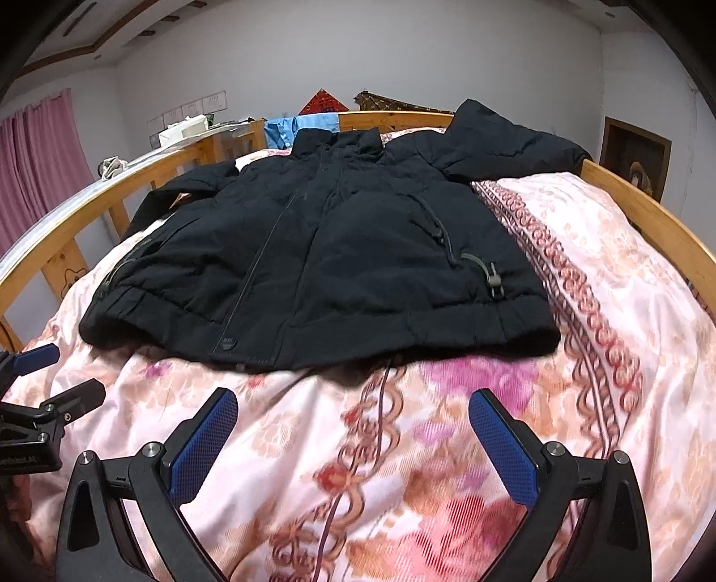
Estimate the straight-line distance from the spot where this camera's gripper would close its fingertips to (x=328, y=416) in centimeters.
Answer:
4.2

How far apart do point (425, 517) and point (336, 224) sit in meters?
0.238

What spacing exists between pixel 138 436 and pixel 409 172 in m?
0.527

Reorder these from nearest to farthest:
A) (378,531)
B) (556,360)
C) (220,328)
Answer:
(378,531) → (556,360) → (220,328)

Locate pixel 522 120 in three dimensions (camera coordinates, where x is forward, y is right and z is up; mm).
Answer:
(1723, 1506, 1704)

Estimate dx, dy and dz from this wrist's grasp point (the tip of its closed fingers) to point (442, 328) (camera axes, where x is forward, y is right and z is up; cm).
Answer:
(3.1, 5.1, 2.4)

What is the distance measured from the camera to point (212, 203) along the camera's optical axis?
0.408m

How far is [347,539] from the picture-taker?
9.7cm

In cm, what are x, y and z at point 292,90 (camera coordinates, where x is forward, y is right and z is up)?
(183.8, -56.5, 193.7)

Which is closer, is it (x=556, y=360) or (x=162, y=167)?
(x=556, y=360)

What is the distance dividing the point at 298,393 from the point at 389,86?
8.272ft

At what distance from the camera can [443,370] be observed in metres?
0.162

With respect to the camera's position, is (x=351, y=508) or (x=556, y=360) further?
(x=556, y=360)

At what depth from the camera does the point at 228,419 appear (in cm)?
9.5

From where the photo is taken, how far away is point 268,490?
11.6cm

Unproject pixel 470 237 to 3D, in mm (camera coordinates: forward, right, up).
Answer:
(202, 91, 56)

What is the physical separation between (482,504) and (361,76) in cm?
262.0

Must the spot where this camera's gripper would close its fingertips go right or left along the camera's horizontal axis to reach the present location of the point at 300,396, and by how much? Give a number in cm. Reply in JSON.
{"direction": "left", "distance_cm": 3.6}

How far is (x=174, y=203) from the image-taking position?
0.478 meters

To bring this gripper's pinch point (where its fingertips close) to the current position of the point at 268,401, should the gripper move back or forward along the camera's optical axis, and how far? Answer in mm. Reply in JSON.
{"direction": "forward", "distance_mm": 33}

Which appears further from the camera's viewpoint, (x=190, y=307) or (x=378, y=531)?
(x=190, y=307)

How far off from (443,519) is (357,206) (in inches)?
10.23

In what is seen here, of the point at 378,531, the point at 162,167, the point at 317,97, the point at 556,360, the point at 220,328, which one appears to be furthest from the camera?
the point at 317,97

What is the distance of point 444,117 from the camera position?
2.370ft

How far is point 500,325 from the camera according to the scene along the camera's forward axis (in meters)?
0.156

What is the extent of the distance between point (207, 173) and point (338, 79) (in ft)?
6.982

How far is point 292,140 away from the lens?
3.654 feet
